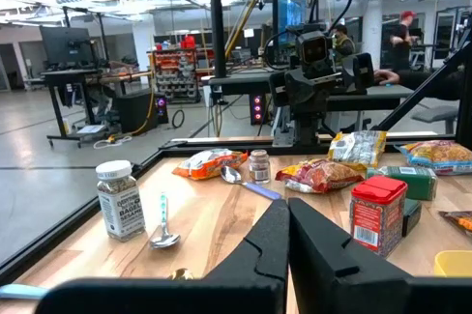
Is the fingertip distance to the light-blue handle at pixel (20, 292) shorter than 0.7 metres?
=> Yes
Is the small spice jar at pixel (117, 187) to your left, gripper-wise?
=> Yes
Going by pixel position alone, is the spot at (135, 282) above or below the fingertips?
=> Below
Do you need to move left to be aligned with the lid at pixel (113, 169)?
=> Yes
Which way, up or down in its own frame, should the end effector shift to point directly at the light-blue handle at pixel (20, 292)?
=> Down
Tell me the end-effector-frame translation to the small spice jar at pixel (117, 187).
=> Left: 0.203 metres, down: 0.131 metres, forward: 0.290 metres
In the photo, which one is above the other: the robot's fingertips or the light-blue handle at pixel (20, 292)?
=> The robot's fingertips
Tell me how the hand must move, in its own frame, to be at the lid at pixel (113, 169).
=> Left: 0.207 metres, down: 0.106 metres, forward: 0.296 metres
